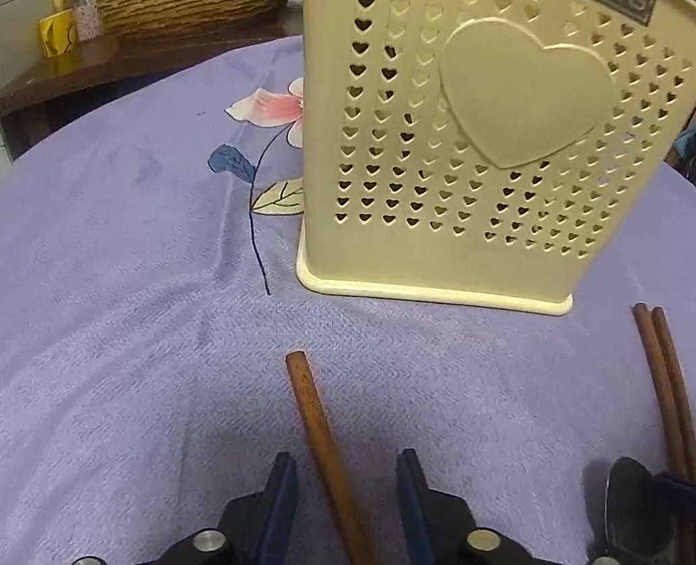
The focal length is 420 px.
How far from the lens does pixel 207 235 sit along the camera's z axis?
7.53 inches

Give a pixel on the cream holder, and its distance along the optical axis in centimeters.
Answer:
[481, 126], 11.8 centimeters

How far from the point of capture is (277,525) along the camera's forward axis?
0.082 m

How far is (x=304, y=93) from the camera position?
11.9 centimetres

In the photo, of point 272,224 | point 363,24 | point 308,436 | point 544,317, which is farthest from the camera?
point 272,224

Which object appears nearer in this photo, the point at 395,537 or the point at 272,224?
the point at 395,537

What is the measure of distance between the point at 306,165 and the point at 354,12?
5.6 cm

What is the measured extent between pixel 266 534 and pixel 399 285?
0.118m

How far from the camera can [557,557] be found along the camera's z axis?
0.103 meters

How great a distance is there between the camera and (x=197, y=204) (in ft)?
0.686

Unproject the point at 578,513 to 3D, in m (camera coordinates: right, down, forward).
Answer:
(0.083, 0.078, 0.114)

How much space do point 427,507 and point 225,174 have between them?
8.08 inches

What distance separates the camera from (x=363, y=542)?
0.338ft

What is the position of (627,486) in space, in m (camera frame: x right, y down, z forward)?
(0.097, 0.065, 0.106)

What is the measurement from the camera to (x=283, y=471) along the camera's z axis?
0.325 feet

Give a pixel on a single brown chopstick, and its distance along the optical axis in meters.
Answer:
[339,513], 0.109 meters

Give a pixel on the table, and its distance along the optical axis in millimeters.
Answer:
[74,282], 167 millimeters

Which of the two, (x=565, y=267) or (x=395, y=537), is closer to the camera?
(x=395, y=537)

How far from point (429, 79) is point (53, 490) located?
17.6 cm

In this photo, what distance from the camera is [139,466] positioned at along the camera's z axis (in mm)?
113
